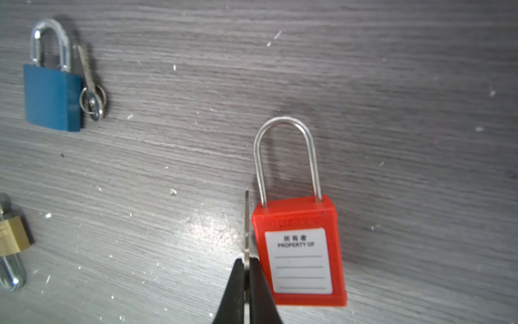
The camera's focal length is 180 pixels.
1. For the gripper to back away from the thin silver key at (246, 224), is the correct image-space direction up or down?
Down.
2. Can you tell me whether the red padlock at (299, 252) is more than 5 centimeters from the gripper's fingertips in a straight line? Reply YES or NO.
NO.
